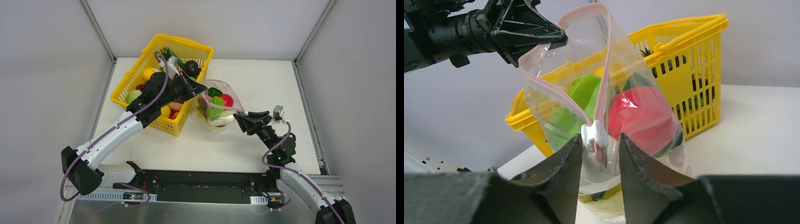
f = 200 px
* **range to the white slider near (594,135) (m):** 0.14
